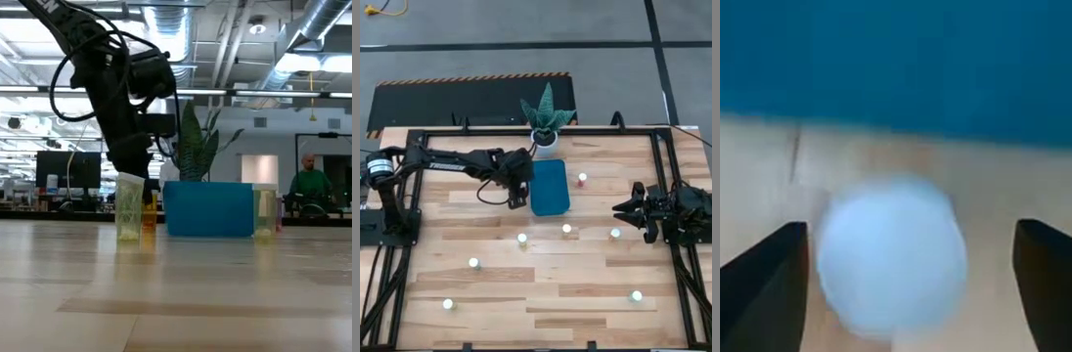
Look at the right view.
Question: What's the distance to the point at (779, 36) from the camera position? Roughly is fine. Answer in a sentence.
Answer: That's 16 cm.

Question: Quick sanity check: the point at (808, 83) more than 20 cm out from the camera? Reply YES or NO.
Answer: NO

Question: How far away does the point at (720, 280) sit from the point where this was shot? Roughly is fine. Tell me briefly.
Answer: Roughly 8 cm from the viewpoint.

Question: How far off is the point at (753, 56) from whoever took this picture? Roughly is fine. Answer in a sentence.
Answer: Its depth is about 16 cm.

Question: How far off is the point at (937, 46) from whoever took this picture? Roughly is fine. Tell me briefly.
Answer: 16 cm.

